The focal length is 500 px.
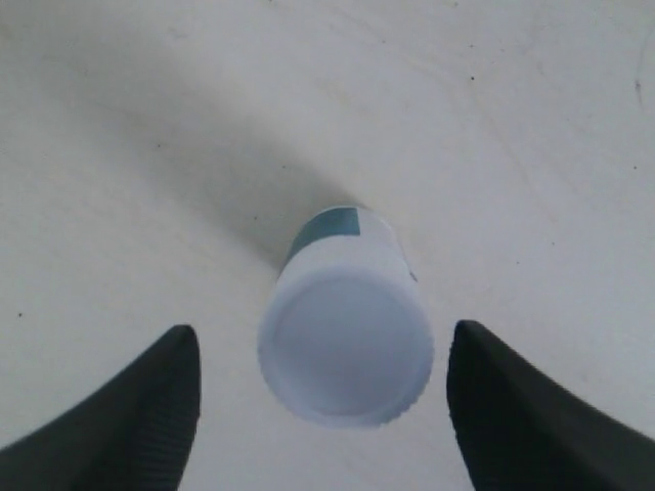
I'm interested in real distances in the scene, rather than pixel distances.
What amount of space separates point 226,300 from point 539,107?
124 mm

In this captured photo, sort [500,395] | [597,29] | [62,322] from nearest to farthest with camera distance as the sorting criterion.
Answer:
[500,395] → [597,29] → [62,322]

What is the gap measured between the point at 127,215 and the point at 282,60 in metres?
0.076

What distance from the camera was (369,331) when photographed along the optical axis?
99 mm

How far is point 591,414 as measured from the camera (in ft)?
0.259

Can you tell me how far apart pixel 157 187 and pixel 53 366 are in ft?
0.257

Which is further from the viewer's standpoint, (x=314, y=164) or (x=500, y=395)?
(x=314, y=164)

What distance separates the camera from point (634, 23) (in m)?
0.159

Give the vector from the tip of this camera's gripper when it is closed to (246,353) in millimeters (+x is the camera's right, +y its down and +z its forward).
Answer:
(-28, 15, 63)

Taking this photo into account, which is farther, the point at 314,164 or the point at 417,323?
the point at 314,164

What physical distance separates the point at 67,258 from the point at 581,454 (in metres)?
0.170

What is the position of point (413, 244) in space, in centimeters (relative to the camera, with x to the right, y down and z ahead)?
(3.0, 0.7, 17.4)

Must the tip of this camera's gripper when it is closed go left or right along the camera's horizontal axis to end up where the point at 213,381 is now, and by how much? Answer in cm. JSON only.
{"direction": "left", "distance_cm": 2.3}

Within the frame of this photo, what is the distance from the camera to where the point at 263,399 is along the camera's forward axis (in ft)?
0.612

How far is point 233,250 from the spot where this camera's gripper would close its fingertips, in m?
0.069

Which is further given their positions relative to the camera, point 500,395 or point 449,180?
point 449,180

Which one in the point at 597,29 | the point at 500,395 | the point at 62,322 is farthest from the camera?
the point at 62,322

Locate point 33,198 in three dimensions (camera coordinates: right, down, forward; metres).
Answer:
(-0.102, -0.009, 0.177)

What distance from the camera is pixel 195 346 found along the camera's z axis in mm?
102

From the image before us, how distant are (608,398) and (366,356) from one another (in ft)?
0.417

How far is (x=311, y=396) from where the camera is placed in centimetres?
10.2

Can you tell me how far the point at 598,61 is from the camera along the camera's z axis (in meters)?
0.161

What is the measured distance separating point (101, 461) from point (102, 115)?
0.134m

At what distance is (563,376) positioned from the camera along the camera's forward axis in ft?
0.590

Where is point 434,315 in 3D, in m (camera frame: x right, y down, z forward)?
(0.038, 0.032, 0.178)

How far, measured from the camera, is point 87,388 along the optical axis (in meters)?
0.188

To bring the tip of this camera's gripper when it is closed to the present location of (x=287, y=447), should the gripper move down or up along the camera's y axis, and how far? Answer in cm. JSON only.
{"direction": "down", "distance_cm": 5.2}
